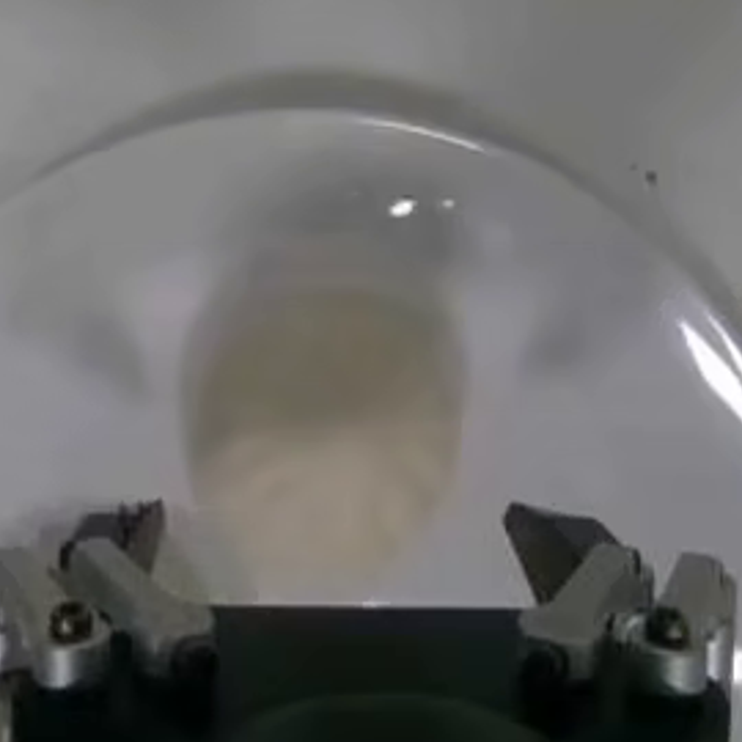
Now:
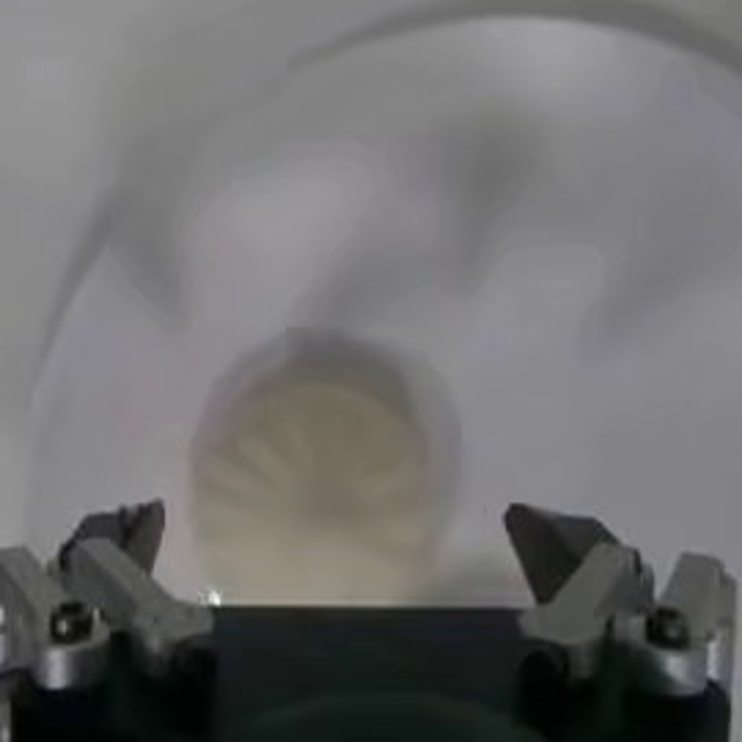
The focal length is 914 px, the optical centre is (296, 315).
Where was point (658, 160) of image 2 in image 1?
[373, 228]
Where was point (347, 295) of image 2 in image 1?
[81, 453]
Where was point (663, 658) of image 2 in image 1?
on the gripper
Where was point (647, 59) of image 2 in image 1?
[327, 129]
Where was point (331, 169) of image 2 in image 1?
[23, 324]
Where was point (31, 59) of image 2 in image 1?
out of view
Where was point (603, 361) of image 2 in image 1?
[378, 449]
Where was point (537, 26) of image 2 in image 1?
[203, 123]
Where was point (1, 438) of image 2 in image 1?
out of view
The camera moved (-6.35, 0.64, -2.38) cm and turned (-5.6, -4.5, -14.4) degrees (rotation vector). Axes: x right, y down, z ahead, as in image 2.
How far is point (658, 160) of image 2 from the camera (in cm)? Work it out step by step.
Match in image 1: (373, 228)
Lens distortion: small
Without the rotation = (373, 228) rotated by (5.6, 4.5, 14.4) degrees = (478, 168)
Parallax in x = 478 - 658 = -180 px
Pixels from centre = 478 - 296 = 182 px
Depth = (focal length · move right - pixels from centre · move ahead) / parallax = (914 · (-6.35) - 182 · (-2.38)) / (-180) = (-5803.9 - (-433.16)) / (-180) = -5370.74 / (-180) = 29.8 cm
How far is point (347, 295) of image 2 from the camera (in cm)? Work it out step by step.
Match in image 1: (81, 453)
Lens distortion: small
Without the rotation = (81, 453) rotated by (5.6, 4.5, 14.4) degrees = (140, 315)
Parallax in x = 140 - 347 = -207 px
Pixels from centre = 140 - 296 = -156 px
Depth = (focal length · move right - pixels from centre · move ahead) / parallax = (914 · (-6.35) - (-156) · (-2.38)) / (-207) = (-5803.9 - 371.28) / (-207) = -6175.18 / (-207) = 29.8 cm
